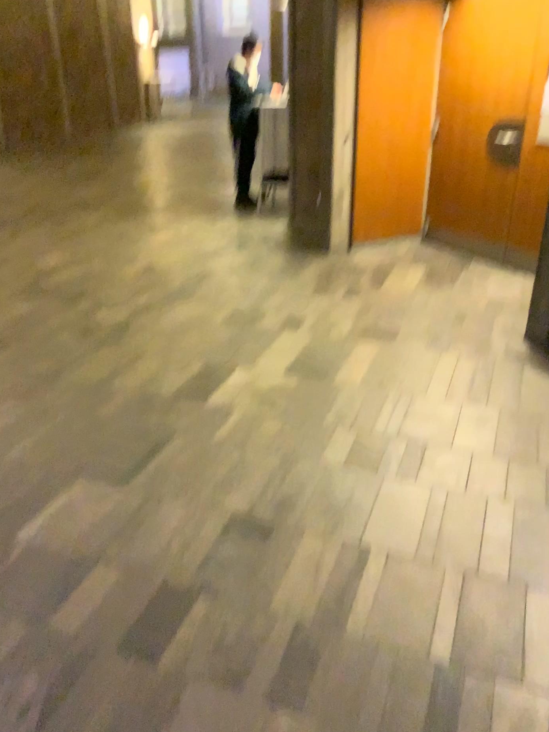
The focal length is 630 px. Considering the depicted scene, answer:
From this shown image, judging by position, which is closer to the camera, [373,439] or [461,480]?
[461,480]

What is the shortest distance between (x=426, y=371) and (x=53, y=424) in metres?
2.18

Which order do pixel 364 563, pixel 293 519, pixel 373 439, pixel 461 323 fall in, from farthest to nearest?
pixel 461 323
pixel 373 439
pixel 293 519
pixel 364 563

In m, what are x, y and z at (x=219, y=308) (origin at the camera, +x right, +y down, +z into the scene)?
(-0.44, -0.45, 4.94)

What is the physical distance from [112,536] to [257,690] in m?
0.91

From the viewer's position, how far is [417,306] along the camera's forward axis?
16.2ft

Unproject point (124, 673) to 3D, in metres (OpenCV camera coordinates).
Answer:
(-0.45, 0.93, 1.90)

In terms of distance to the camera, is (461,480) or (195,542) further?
(461,480)

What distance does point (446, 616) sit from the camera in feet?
6.85

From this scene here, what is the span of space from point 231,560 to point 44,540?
2.47 feet

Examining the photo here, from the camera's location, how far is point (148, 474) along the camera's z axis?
2881mm

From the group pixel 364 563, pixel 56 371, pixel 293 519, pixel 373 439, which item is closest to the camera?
pixel 364 563

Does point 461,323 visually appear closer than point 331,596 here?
No

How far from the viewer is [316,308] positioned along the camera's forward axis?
4861 mm

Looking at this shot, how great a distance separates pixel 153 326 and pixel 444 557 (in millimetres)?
2932

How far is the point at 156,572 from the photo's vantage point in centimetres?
230

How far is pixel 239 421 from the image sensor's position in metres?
3.32

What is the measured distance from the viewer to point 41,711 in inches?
70.1

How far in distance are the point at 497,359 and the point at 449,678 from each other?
2527mm

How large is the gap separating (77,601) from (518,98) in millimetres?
4737

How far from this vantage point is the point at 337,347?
4.19 meters

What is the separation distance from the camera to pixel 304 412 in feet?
11.1

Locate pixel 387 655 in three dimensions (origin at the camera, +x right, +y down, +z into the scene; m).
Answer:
(0.35, 0.90, 1.95)
